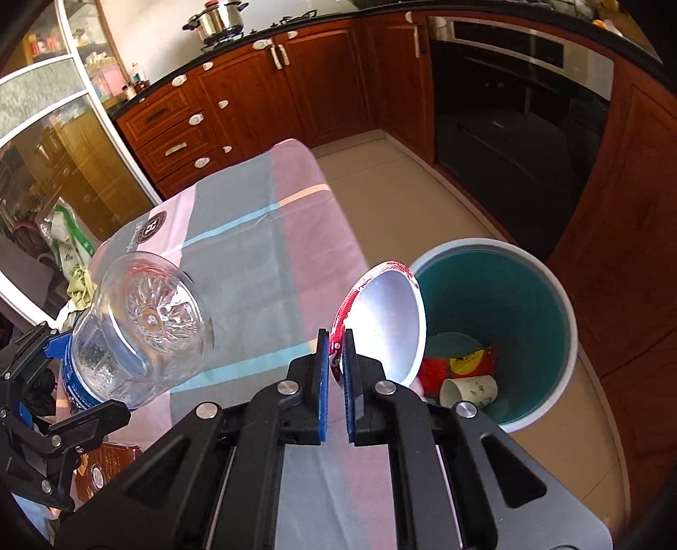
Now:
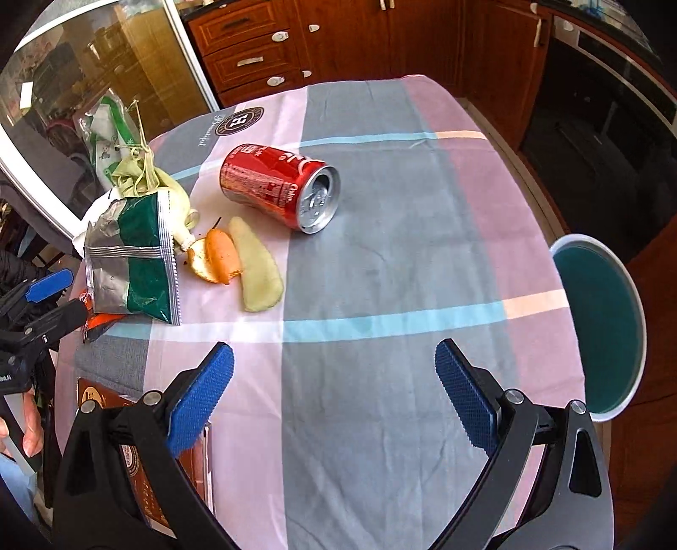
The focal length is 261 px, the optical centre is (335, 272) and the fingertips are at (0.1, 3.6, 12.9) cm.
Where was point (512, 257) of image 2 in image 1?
[322, 299]
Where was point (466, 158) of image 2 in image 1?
[298, 219]
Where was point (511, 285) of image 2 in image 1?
[318, 326]
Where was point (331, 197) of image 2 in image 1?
[188, 290]
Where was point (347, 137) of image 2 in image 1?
[214, 229]
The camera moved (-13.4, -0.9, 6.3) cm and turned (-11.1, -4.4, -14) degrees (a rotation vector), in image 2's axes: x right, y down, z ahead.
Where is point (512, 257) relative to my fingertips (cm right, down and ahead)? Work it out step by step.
Same point in image 1: (322, 299)
Lens distortion: too large to triangulate
Depth by eye: about 17.2 cm
Right of the camera: about 14.1 cm
Down from the camera: about -1.2 cm
From the fingertips = (right, down, depth) - fingertips = (14.1, -1.2, 17.2) - (0.1, 3.6, 12.9) = (14.0, -4.8, 4.3) cm
If I closed now, would that point be between the fingertips? no
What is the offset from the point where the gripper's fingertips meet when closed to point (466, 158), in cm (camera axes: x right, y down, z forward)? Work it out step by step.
Same point in image 1: (298, 219)
Lens distortion: too large to triangulate
Depth by eye: about 22.9 cm
Right of the camera: about 13.9 cm
Down from the camera: about -12.0 cm
From the fingertips = (right, down, depth) - fingertips = (13.9, -12.0, 22.9) - (0.1, 3.6, 12.9) = (13.8, -15.6, 10.0) cm
If I closed now, would that point be between the fingertips? no
